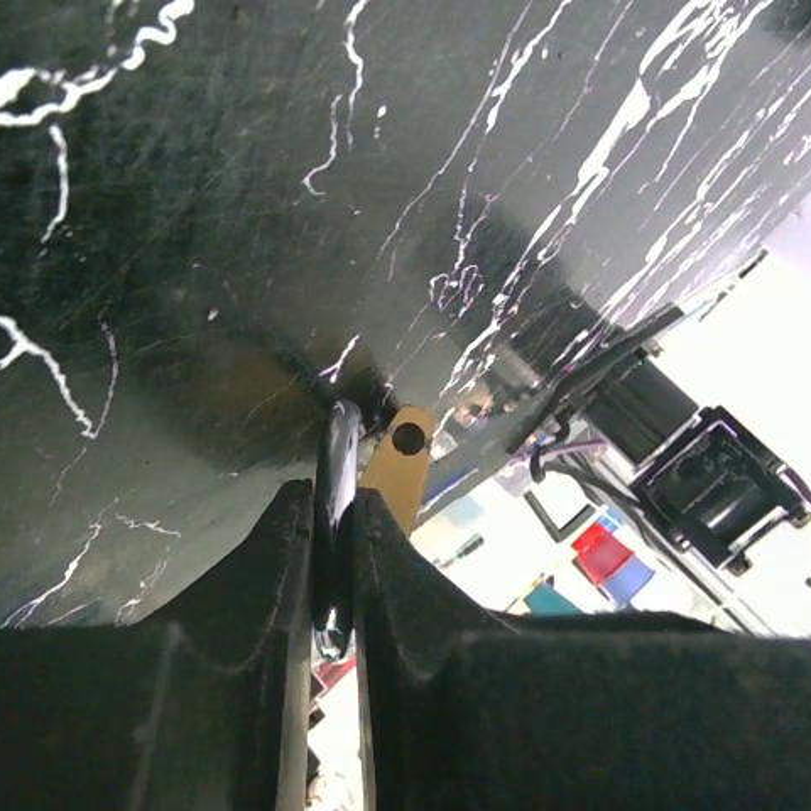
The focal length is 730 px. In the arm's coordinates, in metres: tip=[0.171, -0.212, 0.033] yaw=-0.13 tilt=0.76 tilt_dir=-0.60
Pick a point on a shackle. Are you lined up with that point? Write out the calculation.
Shackle: pixel (338, 457)
Going straight down, the gripper lands at: (263, 419)
Offset right in the picture ≈ 0.005 m
Offset up in the picture ≈ 0.012 m, ignoring height (the point only appears below the landing spot because of the viewpoint)
Picture right, in the arm's axes = (cos(yaw), sin(yaw)) = (cos(-0.13), sin(-0.13)) = (0.992, -0.130)
Picture up, in the arm's axes = (-sin(yaw), cos(yaw)) = (0.130, 0.992)
Move = offset right × picture right + offset up × picture up = 0.005 × (0.992, -0.130) + 0.012 × (0.130, 0.992) = (0.007, 0.011) m
New position = tip + move = (0.171, -0.212) + (0.007, 0.011) = (0.178, -0.201) m
Length of the move = √(0.007² + 0.011²) = 0.013 m
Lined up (within 0.02 m)? 0.013 < 0.02, so yes
